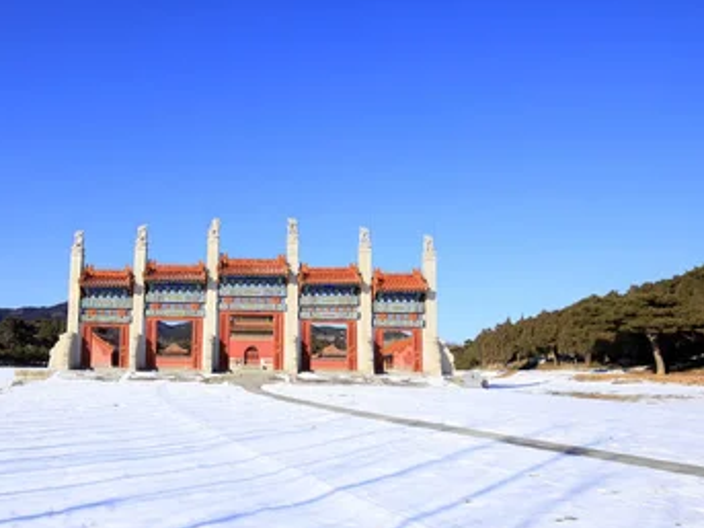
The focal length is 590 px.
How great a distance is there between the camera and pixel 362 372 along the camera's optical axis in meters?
34.8

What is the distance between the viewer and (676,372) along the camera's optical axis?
45.9 metres

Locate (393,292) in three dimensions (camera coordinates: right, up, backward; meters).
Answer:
(2.28, -1.86, -36.69)

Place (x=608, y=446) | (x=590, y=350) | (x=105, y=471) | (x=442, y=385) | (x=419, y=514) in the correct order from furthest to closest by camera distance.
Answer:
(x=590, y=350) > (x=442, y=385) > (x=608, y=446) > (x=105, y=471) > (x=419, y=514)

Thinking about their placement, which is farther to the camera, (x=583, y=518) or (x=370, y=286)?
(x=370, y=286)

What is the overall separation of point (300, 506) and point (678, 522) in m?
3.52

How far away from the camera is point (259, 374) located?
32.4 m

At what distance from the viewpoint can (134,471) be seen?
24.8 ft

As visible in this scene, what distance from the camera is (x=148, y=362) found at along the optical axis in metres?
34.5

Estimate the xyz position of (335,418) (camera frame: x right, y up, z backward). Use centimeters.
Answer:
(-46, -389, -1466)

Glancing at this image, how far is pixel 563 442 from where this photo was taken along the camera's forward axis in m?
11.0

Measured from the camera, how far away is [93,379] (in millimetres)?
30591

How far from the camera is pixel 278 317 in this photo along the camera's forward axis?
118 ft

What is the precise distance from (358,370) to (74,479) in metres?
28.8

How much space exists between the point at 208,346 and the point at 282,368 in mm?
4713

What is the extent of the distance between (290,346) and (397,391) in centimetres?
941

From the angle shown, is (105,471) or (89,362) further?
(89,362)

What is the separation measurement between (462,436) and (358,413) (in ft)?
15.3

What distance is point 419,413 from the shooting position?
634 inches

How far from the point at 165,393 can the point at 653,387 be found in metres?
25.5

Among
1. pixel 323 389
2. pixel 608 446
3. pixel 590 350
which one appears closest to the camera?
pixel 608 446

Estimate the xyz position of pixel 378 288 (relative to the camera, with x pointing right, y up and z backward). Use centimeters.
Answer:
(142, -161, -3665)

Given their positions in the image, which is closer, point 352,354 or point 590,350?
point 352,354
